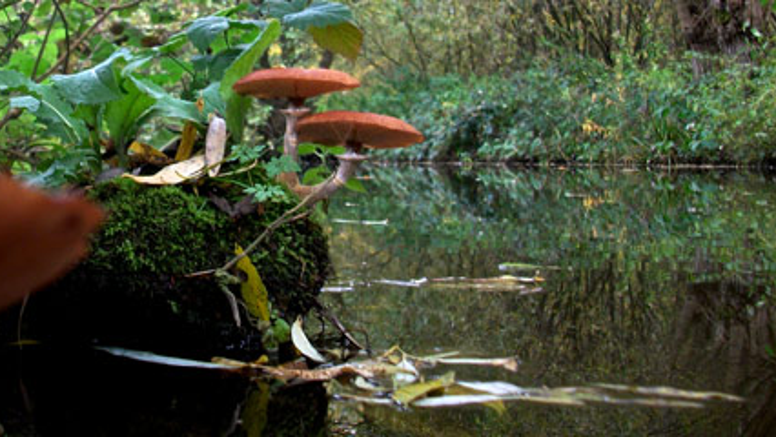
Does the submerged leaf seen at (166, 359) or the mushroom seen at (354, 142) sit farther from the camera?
That's the mushroom.
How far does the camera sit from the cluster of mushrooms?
578 mm.
